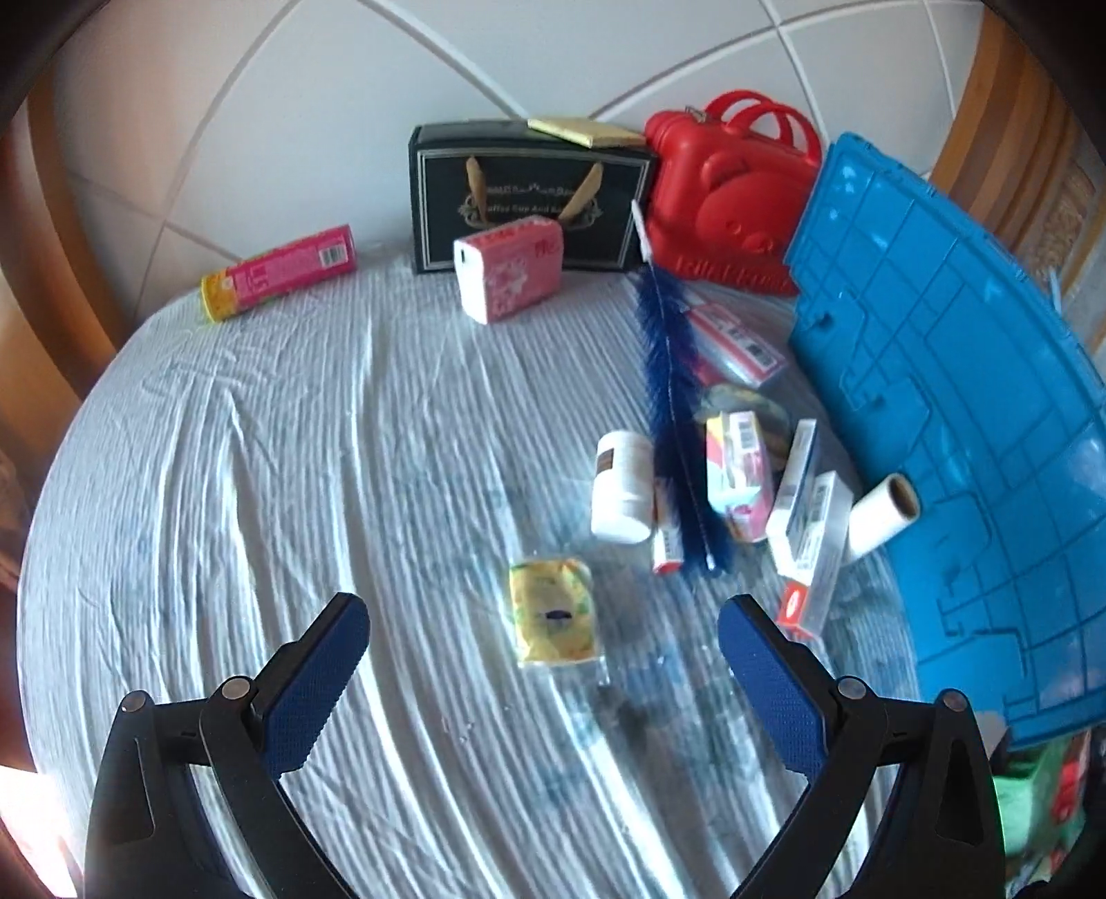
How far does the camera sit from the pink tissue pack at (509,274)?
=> The distance between the lens and the pink tissue pack at (509,274) is 40.3 cm.
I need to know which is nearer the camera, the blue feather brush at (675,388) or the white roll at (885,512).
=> Checking the blue feather brush at (675,388) against the white roll at (885,512), the one with less depth is the white roll.
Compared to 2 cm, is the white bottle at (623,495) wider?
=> Yes
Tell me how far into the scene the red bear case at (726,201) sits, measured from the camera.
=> Measured from the camera, the red bear case at (726,201) is 40.1 cm away.
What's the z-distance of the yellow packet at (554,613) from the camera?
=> The yellow packet at (554,613) sits 26.9 cm from the camera.
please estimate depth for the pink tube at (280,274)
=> Looking through the camera, the pink tube at (280,274) is about 40.8 cm away.
